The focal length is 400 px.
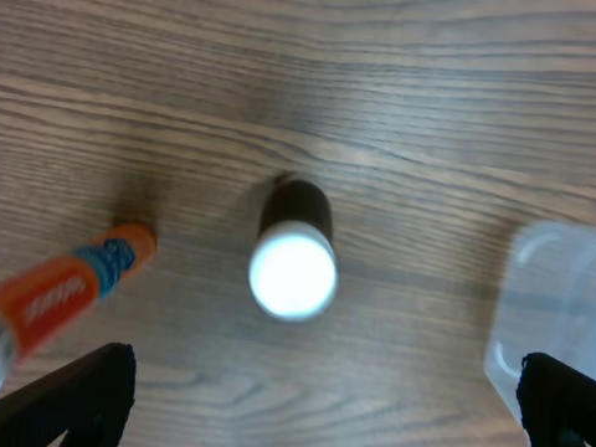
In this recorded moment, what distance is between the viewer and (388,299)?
0.252 m

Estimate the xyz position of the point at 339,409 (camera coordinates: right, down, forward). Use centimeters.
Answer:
(2.8, 12.4, 26.7)

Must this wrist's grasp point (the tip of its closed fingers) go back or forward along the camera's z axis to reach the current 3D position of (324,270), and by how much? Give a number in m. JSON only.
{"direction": "forward", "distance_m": 0.038}

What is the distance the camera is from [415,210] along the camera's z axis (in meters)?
0.240

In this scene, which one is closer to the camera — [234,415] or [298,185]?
[298,185]

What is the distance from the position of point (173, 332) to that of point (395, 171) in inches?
6.67

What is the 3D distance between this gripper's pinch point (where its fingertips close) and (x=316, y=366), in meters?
0.177

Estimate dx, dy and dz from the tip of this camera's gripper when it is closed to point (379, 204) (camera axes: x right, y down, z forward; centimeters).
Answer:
(4.3, -4.5, 14.5)

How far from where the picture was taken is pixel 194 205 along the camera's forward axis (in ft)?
0.794

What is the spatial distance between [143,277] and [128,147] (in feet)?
0.256

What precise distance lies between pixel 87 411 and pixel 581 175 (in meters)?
0.271

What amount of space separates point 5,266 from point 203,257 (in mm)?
118

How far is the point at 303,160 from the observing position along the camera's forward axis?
0.773 feet

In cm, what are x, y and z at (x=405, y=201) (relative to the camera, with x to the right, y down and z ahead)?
(6.5, -1.3, 23.9)

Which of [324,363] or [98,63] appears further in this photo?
[324,363]

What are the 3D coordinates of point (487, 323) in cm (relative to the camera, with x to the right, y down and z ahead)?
(12.3, 6.5, 25.3)

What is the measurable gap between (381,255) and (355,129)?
7.7cm

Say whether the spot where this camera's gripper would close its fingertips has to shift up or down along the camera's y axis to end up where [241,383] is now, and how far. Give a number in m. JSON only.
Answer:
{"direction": "down", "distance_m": 0.070}

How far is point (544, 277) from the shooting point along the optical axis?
0.809 ft

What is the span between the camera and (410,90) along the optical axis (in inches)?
8.91

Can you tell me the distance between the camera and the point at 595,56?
0.721 feet

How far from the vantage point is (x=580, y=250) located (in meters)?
0.242

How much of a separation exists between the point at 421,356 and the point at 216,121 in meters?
0.195

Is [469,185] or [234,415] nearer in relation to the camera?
[469,185]

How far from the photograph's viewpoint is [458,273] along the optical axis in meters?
0.247
